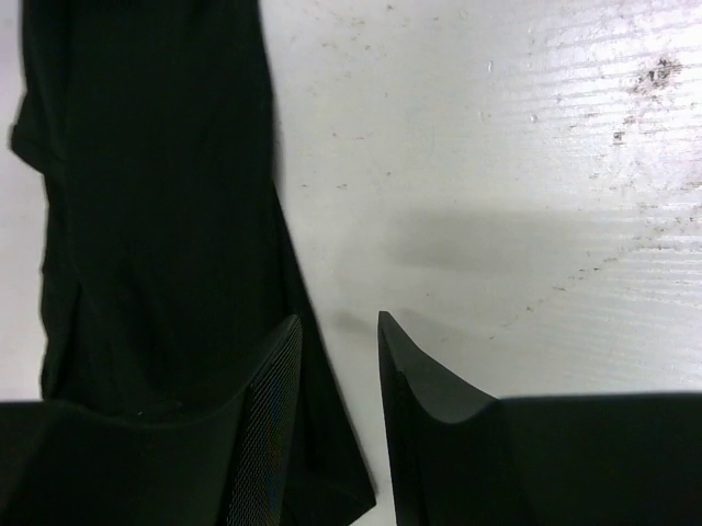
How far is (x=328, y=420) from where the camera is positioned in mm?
190

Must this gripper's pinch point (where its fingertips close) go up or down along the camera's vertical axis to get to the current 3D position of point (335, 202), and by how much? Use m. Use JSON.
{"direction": "up", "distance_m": 0.045}

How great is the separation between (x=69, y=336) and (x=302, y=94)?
19.3 cm

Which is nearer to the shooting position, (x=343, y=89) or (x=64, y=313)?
(x=343, y=89)

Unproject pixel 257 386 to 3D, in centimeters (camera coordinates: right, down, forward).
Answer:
(-1.9, 2.4, 8.7)

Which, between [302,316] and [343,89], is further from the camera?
[302,316]

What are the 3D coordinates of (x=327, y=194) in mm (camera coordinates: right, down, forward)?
(-10, -29, 175)

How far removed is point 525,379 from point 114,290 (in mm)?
197

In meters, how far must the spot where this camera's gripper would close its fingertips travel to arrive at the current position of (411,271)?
0.04

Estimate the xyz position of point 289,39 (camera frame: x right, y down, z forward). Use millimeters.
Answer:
(-25, -90, 170)

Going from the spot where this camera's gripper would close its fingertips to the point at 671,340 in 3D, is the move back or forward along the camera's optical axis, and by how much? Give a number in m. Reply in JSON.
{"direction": "back", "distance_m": 0.020}

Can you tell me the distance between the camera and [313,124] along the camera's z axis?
172 millimetres

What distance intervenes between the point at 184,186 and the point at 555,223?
0.525 feet

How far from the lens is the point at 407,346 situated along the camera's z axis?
0.11 metres

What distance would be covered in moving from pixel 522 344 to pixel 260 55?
0.15 m

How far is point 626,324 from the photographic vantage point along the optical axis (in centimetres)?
13.4

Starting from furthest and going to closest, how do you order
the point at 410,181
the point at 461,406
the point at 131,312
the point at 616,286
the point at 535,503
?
1. the point at 131,312
2. the point at 410,181
3. the point at 616,286
4. the point at 461,406
5. the point at 535,503

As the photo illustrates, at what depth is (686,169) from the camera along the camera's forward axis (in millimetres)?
120

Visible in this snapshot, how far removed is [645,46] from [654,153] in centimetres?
3.0

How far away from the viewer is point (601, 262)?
0.13 m

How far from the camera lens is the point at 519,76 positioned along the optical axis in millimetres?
135

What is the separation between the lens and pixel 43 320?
25.9 cm

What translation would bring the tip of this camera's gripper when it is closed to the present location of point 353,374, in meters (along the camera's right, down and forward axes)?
(0.005, 0.027, 0.035)

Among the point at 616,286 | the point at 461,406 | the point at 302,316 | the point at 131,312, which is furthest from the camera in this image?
the point at 131,312

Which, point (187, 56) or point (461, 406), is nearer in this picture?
point (461, 406)

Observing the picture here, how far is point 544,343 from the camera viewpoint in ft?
0.48

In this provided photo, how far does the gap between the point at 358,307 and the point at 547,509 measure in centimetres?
14.9
